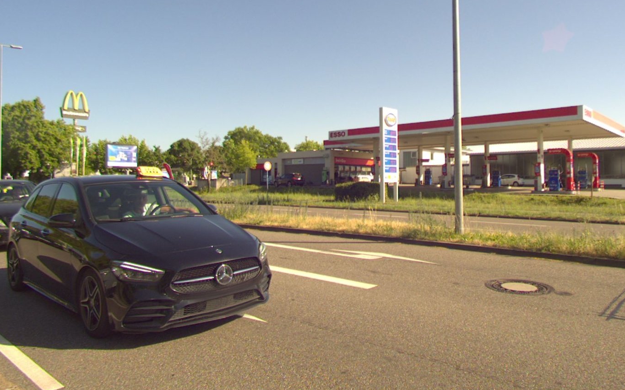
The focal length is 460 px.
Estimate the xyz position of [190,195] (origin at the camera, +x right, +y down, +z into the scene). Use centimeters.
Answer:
(-155, -1, 592)

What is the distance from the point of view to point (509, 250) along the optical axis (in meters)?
8.31

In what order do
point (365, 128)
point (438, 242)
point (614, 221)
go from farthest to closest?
point (365, 128), point (614, 221), point (438, 242)

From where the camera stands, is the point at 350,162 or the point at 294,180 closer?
the point at 294,180

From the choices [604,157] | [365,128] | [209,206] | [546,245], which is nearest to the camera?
[209,206]

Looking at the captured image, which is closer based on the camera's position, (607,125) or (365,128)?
(607,125)

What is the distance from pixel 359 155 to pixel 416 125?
20.2 metres

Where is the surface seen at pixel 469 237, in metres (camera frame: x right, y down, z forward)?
(3.19, 0.83, 9.22)

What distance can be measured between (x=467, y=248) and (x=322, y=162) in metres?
47.1

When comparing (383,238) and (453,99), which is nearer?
(453,99)

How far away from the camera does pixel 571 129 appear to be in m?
36.0

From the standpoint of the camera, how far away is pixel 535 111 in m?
31.8

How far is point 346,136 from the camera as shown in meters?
44.1

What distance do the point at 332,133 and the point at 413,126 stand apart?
9.33 m

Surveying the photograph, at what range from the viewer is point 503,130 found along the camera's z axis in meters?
36.4

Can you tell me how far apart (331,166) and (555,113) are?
2799 centimetres

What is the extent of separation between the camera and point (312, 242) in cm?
1042

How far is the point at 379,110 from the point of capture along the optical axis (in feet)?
101

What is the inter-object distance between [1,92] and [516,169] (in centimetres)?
5212

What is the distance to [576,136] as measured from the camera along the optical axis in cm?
4056

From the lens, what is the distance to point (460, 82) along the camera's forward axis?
9.64 m

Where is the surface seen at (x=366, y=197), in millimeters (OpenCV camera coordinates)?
(3784, 160, 31788)

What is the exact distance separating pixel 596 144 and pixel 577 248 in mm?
53078
